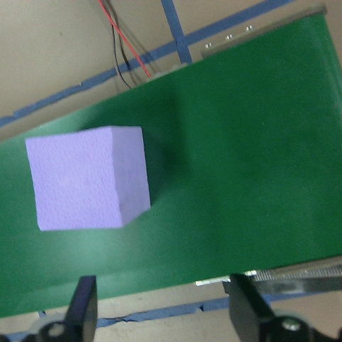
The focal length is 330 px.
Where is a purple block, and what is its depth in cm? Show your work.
Pixel: (87, 187)
Endpoints: (33, 189), (146, 172)
Size in pixels = √((146 − 33)² + (189 − 172)²) = 114 px
Real size ≈ 8.0 cm
Depth = focal length × real size / size in pixels = 330 × 8.0 / 114 = 23.2 cm
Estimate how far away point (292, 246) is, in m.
0.221
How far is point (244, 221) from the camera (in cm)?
22.9
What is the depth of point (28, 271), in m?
0.289
